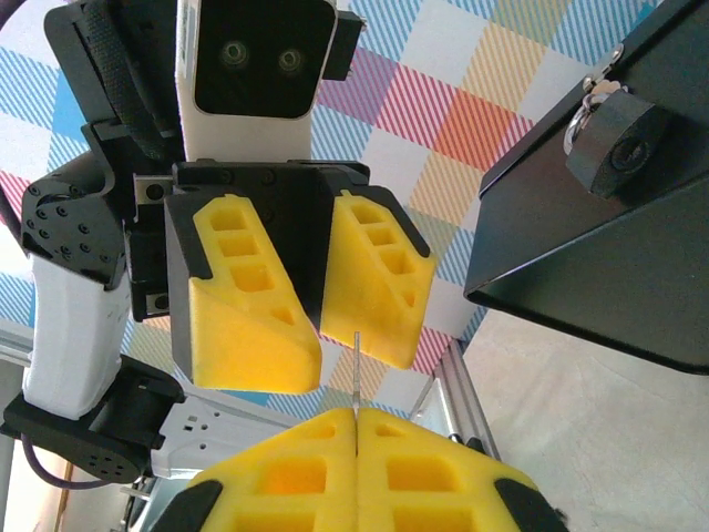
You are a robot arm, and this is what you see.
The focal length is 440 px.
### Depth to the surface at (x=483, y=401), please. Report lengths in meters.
about 0.552 m

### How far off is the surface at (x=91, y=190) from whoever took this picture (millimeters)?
about 242 mm

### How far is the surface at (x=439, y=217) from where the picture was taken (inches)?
about 25.7 in

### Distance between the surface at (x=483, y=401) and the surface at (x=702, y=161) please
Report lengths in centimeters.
about 47.9 cm

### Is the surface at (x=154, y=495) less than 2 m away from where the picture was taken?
yep

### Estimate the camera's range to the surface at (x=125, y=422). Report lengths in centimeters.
about 37.7 cm

